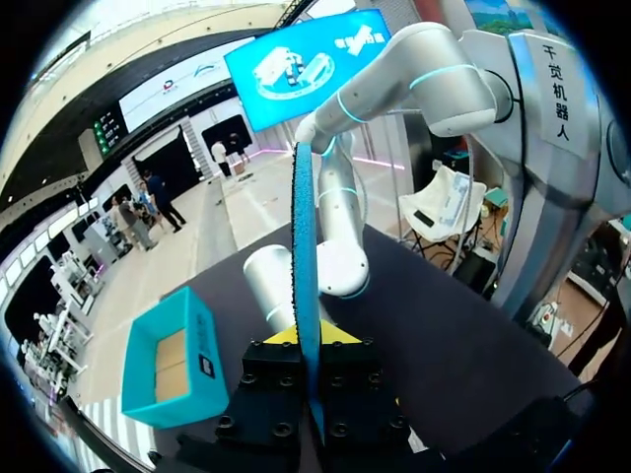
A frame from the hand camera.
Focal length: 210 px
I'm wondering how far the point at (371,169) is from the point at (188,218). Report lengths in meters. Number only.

4.46

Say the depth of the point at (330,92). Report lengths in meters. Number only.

1.04

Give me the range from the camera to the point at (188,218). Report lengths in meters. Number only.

4.68

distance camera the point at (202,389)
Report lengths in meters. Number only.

0.31

